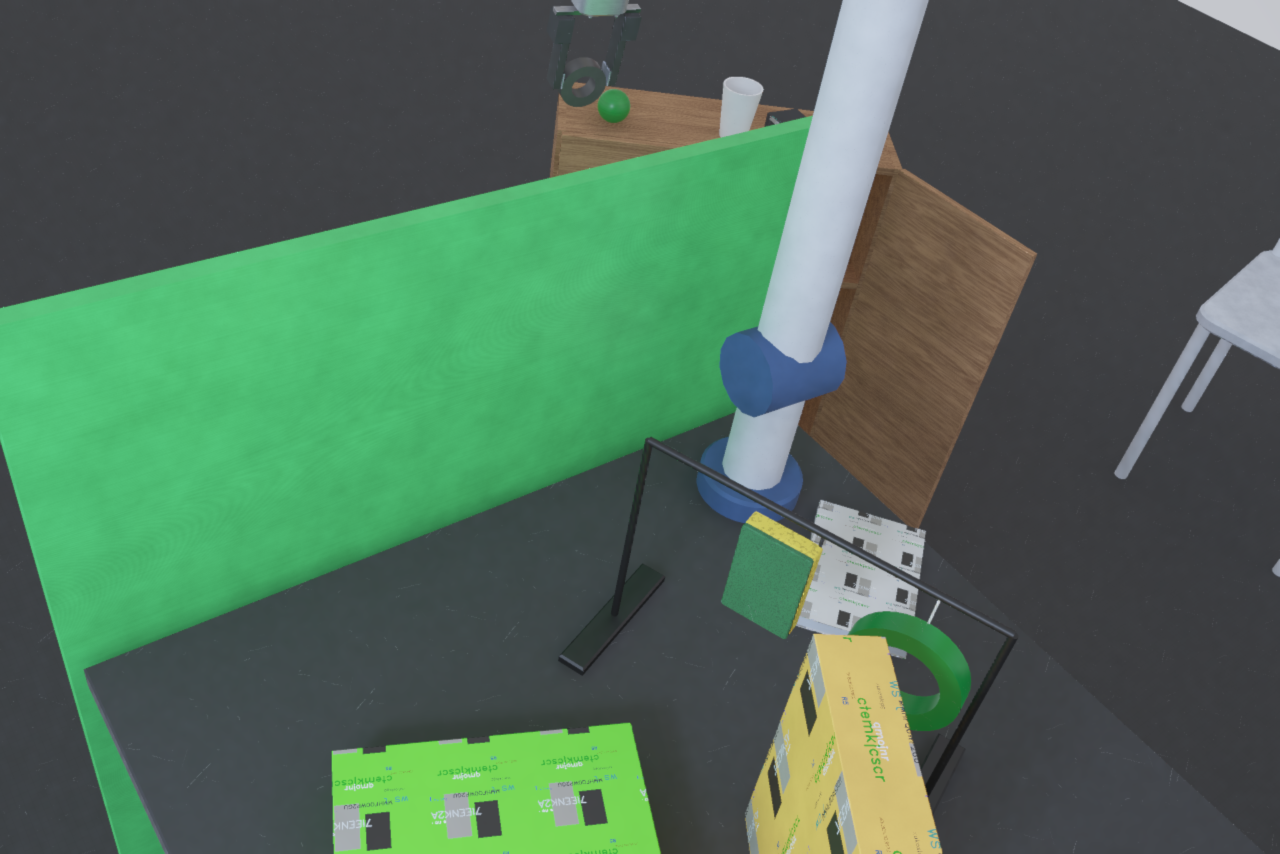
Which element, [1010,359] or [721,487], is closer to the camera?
[721,487]

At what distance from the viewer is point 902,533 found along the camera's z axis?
4.593ft

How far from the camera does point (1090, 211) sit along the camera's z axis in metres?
3.673

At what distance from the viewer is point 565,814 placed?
3.365ft

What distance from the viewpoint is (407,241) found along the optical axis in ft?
3.520

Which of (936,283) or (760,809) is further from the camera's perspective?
(936,283)

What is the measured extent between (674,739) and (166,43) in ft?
10.549

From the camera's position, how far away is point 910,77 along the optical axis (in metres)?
4.218

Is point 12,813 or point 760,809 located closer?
point 760,809

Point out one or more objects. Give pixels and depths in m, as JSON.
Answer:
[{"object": "sponge", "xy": [771, 574], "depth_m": 1.063}, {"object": "book", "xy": [856, 579], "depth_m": 1.335}]

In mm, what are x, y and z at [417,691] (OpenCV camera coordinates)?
(-216, 257, 1164)

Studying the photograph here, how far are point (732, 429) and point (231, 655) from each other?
588 millimetres

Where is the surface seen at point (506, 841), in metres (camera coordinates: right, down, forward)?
(-0.111, 0.346, 0.999)

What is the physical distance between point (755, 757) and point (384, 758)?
0.357 meters

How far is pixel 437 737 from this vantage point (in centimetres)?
113.0

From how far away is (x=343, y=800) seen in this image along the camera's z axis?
1.006m

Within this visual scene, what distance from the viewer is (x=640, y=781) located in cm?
106.0

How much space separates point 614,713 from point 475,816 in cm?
20.6
